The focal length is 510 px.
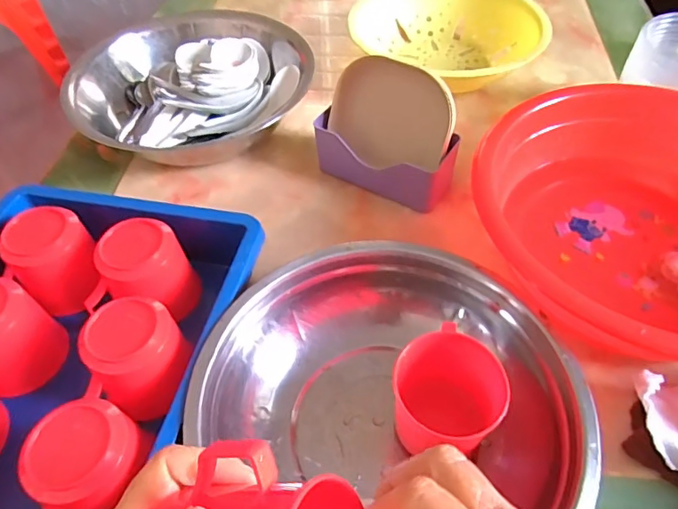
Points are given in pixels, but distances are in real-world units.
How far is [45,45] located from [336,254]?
4.503 ft

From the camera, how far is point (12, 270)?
1.408ft

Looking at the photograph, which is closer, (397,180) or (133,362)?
(133,362)

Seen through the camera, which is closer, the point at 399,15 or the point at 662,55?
the point at 662,55

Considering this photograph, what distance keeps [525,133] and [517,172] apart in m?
0.037

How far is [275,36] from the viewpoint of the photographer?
2.029 feet

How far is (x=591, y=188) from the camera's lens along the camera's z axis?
0.529 metres

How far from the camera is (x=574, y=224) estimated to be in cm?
50.5

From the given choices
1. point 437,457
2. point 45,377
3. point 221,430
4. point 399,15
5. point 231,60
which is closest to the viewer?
point 437,457

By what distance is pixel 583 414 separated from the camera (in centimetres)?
33.3

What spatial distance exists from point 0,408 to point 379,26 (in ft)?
2.146

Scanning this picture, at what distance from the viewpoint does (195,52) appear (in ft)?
2.041

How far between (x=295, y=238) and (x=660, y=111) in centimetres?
40.4

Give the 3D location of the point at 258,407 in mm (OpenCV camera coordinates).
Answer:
(-60, 114, 386)

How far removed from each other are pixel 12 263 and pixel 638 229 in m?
0.566

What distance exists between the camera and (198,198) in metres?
0.565

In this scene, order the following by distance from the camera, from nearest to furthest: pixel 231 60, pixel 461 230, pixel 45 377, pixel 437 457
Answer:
pixel 437 457, pixel 45 377, pixel 461 230, pixel 231 60

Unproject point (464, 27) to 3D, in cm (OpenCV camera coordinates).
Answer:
(18.2, -33.1, 74.9)

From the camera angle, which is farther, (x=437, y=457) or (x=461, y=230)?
(x=461, y=230)

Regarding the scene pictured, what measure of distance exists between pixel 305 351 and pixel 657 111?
443 mm

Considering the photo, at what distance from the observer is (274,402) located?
1.275 feet

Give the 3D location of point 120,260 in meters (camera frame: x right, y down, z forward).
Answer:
(-0.175, 0.005, 0.411)

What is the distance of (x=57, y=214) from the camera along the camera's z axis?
0.443 m
